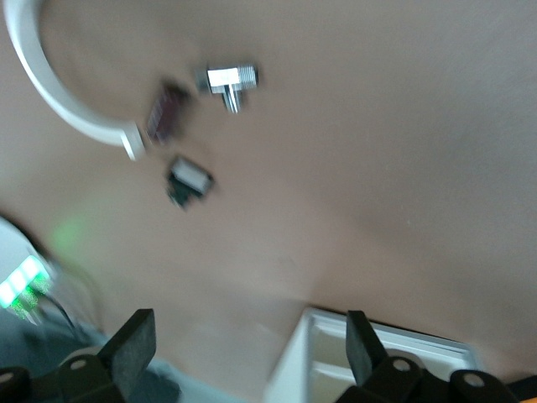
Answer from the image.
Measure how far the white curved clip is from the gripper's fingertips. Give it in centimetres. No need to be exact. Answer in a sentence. Measured at the fingertips, my distance to the white curved clip is 29 centimetres.
